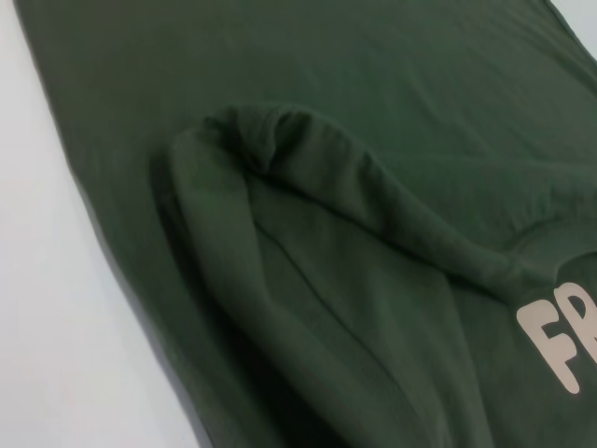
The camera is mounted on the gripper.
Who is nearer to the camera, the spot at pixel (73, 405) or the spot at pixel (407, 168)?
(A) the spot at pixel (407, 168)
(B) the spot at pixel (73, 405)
B
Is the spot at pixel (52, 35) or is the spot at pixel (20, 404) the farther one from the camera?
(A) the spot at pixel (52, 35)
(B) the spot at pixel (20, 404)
A
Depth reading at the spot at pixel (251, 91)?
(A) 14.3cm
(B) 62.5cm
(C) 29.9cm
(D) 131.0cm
C
